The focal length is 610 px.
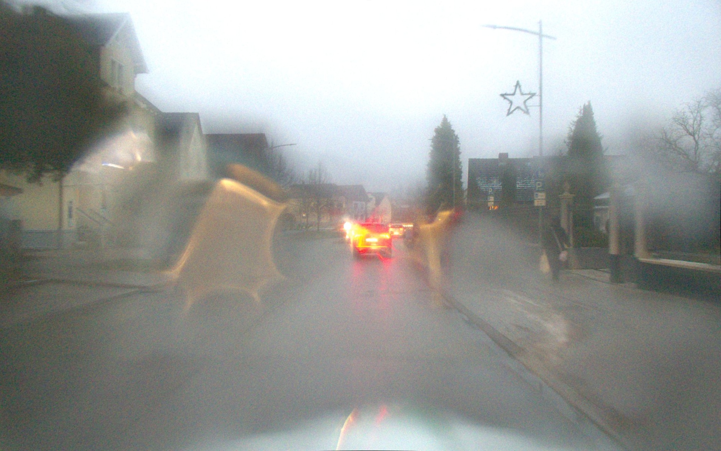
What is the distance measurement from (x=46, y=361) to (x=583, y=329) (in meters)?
6.92

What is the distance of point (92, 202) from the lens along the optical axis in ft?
107

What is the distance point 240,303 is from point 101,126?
1227 centimetres

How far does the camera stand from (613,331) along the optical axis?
8.24 m

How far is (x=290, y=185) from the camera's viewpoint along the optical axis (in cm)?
4936

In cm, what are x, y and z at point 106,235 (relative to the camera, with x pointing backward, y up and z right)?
(-3119, -67, -1335)

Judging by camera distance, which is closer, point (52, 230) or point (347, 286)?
point (347, 286)

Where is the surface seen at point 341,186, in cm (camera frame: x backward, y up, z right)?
(-4831, 269, -199)

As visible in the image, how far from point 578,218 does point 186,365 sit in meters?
18.5

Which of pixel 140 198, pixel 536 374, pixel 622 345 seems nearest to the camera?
pixel 536 374

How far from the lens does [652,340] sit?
25.4ft

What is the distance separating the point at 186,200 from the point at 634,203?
1556 inches

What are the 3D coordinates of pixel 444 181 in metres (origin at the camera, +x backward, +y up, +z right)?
(-59.47, 3.77, 7.60)

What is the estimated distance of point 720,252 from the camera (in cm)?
1249

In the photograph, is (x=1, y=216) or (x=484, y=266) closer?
(x=484, y=266)

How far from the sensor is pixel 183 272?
20366 millimetres

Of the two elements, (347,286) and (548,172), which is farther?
(548,172)

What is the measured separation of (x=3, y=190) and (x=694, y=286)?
24.6m

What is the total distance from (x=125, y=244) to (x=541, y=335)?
2962cm

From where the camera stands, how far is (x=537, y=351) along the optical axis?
24.2 feet

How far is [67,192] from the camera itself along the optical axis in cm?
3000

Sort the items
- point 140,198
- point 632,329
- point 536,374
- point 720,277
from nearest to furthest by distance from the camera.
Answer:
point 536,374 < point 632,329 < point 720,277 < point 140,198

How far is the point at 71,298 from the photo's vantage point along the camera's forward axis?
43.6ft
